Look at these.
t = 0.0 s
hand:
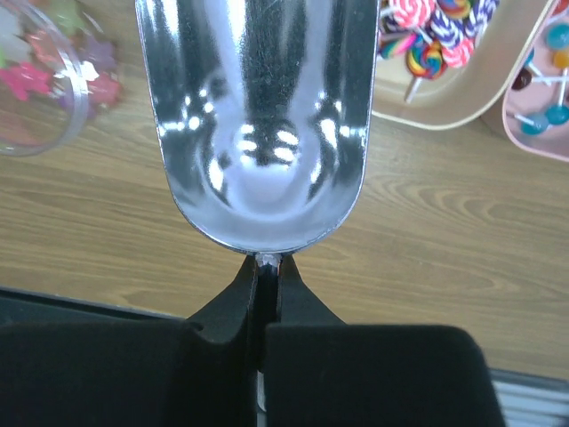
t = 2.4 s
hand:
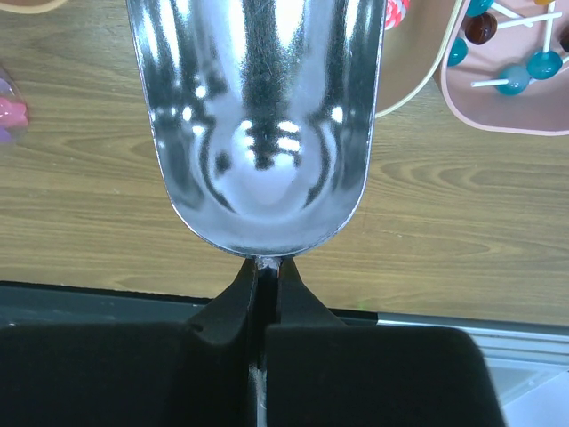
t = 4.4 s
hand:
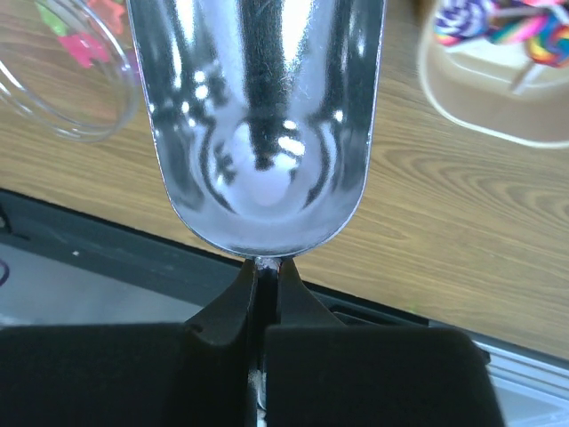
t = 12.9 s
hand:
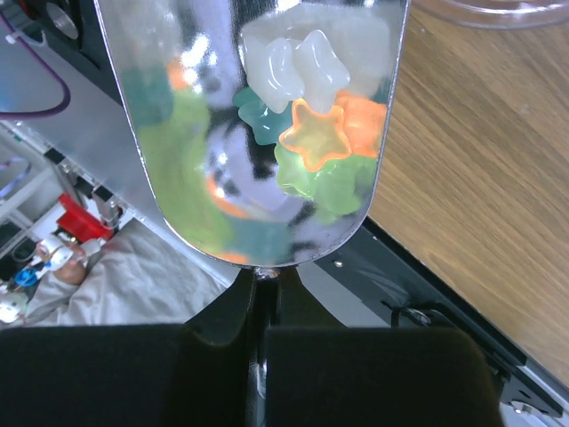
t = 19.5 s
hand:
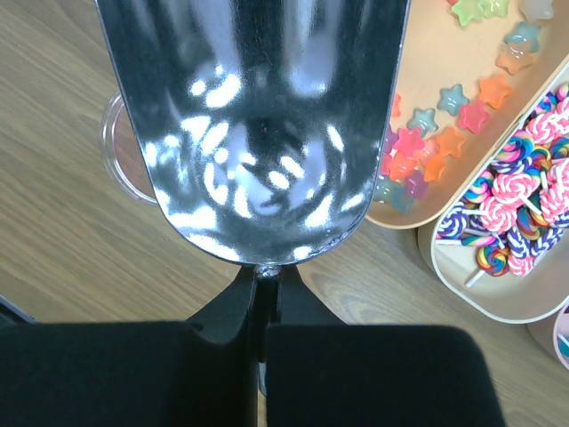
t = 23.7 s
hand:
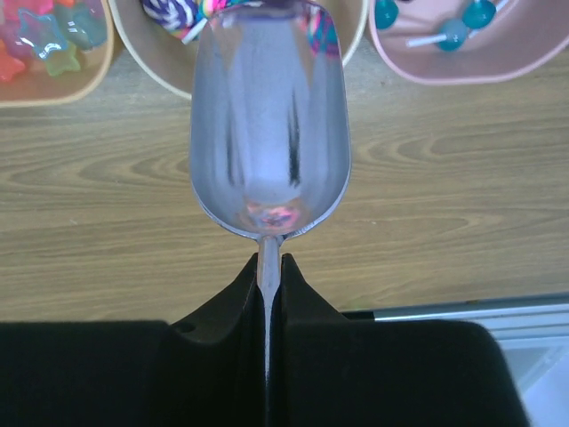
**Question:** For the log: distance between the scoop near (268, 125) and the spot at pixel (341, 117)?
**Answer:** Approx. 2.4 centimetres

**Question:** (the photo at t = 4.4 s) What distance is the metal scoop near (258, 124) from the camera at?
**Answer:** Approx. 9.2 centimetres

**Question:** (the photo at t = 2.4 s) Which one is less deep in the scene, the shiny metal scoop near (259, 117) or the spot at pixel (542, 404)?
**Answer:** The shiny metal scoop near (259, 117)

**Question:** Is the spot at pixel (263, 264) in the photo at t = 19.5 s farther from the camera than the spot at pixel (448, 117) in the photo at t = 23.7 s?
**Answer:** No

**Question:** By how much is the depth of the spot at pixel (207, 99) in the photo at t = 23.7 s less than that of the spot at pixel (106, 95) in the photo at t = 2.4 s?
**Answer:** 11.2 centimetres

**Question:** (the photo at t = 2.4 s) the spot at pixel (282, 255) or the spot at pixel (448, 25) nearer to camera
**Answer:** The spot at pixel (282, 255)

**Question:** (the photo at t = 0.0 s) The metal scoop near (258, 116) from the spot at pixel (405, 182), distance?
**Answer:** Approx. 20.7 centimetres

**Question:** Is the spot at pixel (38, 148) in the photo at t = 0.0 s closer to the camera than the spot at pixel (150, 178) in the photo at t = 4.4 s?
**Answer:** Yes

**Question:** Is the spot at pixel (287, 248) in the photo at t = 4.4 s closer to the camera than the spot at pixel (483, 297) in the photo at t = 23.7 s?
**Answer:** Yes

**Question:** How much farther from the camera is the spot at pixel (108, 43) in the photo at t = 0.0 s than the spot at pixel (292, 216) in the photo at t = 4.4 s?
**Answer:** 11.8 centimetres

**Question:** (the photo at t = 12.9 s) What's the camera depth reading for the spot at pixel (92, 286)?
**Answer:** Approx. 90.5 centimetres

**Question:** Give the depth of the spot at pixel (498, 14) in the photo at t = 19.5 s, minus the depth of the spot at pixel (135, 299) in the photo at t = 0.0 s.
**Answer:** -10.2 centimetres

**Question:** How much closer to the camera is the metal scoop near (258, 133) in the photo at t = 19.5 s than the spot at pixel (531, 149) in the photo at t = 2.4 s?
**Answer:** 14.2 centimetres

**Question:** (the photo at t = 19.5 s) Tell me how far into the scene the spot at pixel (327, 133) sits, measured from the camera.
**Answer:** Approx. 8.7 centimetres

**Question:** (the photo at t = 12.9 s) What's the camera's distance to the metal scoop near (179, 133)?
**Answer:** Approx. 8.7 centimetres

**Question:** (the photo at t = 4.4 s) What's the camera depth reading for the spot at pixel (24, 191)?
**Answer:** Approx. 37.2 centimetres

